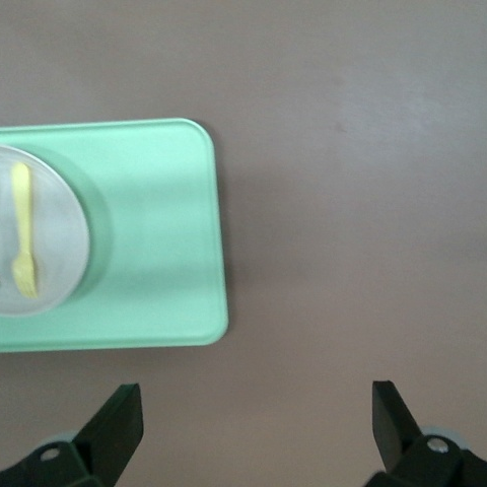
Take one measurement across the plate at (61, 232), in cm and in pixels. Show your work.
Real size ≈ 19.2 cm
Opposite edges: (22, 151), (22, 315)
Size in the image = 315 - 151 = 164 px
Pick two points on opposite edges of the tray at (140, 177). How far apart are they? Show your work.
Real size ≈ 27.0 cm
Opposite edges: (83, 124), (92, 348)
Size in the image = √((92 - 83)² + (348 - 124)²) = 224 px
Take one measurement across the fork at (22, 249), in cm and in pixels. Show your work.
Real size ≈ 15.6 cm
Opposite edges: (18, 162), (25, 296)
Size in the image = √((25 - 18)² + (296 - 162)²) = 134 px
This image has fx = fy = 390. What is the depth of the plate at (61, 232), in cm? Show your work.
Distance = focal length · real size / size in the image = 390 · 19.2 / 164 = 45.7 cm
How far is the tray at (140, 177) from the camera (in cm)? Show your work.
Distance = focal length · real size / size in the image = 390 · 27.0 / 224 = 47.0 cm
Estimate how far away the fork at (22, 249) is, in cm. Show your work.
Distance = focal length · real size / size in the image = 390 · 15.6 / 134 = 45.4 cm
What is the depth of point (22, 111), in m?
0.429
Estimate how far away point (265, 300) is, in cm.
47.7
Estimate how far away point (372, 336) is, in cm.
48.5
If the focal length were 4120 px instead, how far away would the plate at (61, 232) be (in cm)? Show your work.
Distance = focal length · real size / size in the image = 4120 · 19.2 / 164 = 482.3 cm
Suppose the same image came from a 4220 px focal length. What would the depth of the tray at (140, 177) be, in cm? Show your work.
Distance = focal length · real size / size in the image = 4220 · 27.0 / 224 = 508.7 cm
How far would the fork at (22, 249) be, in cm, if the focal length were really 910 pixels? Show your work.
Distance = focal length · real size / size in the image = 910 · 15.6 / 134 = 105.9 cm
